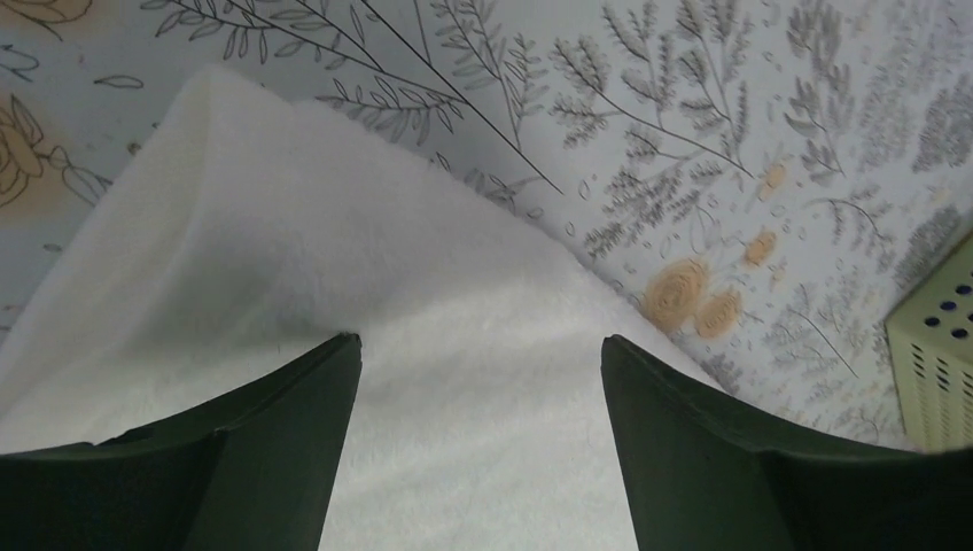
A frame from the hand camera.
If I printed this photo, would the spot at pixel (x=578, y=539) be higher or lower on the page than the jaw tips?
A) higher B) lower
B
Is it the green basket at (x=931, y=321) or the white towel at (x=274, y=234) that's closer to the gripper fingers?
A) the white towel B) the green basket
A
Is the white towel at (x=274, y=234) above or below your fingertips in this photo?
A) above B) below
A
